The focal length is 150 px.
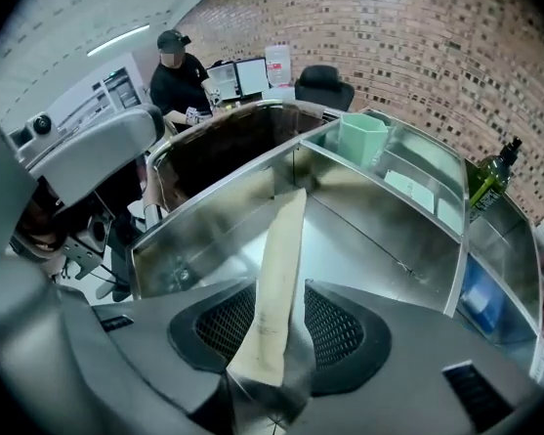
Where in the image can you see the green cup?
[364,140]

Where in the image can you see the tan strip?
(282, 239)

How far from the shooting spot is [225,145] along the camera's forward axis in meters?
0.501

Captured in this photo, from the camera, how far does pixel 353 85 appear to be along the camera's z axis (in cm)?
137.3

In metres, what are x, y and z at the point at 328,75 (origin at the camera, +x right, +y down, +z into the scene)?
(0.522, -1.323, 0.969)

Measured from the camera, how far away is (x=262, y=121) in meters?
0.532

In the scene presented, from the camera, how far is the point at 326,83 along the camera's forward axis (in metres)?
1.048

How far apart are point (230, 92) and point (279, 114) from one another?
272.0 cm

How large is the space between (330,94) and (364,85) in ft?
2.588

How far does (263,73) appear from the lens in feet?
6.183

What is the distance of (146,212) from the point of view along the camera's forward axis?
0.214m

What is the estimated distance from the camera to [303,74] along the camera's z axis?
110.8 cm

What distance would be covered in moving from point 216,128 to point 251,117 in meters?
0.147

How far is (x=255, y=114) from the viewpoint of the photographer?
19.46 inches

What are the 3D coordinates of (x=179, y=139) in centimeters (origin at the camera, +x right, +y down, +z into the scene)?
(-30.3, -24.8, 39.3)

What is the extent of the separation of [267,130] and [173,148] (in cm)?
38.0
